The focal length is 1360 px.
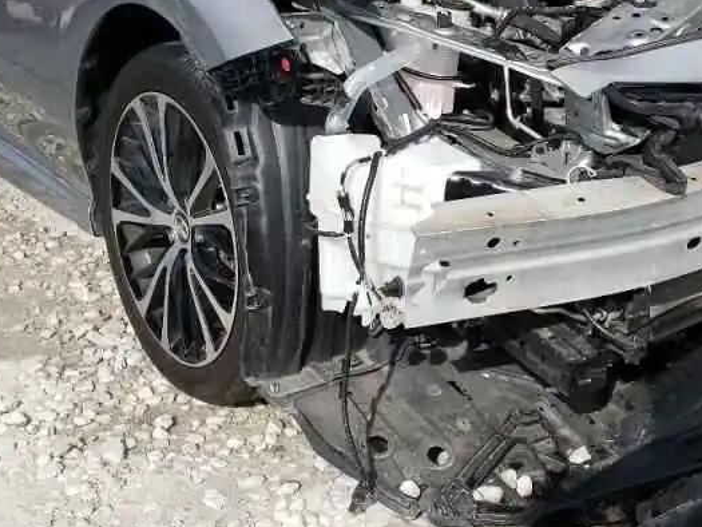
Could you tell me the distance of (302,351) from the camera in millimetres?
3005

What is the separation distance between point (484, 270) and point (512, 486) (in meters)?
0.61

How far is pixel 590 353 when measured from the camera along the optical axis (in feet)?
9.11

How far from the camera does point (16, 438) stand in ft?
11.1

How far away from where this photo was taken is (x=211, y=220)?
3135mm

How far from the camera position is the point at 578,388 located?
285 cm

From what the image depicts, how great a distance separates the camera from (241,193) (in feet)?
9.49

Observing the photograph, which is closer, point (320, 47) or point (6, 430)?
point (320, 47)

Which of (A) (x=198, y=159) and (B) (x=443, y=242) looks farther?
(A) (x=198, y=159)

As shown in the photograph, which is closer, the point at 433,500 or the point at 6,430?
the point at 433,500

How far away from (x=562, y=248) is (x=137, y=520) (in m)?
1.16

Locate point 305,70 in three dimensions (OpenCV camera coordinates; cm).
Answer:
(-9, -40, 281)

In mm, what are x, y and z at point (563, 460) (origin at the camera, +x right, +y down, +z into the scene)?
(446, 412, 2861)

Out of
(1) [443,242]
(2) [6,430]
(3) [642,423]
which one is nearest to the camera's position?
(1) [443,242]

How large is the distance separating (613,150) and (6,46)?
1812 mm

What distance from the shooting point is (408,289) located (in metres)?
2.49

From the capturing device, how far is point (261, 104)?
288 cm

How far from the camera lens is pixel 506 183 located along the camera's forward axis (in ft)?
8.61

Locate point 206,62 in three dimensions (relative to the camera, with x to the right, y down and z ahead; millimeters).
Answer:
(-297, -418, 2851)

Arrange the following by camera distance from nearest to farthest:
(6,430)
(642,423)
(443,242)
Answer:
(443,242), (642,423), (6,430)

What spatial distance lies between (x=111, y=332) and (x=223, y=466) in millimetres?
778

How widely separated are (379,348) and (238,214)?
0.44 m

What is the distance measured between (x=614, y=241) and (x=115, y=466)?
4.41 ft
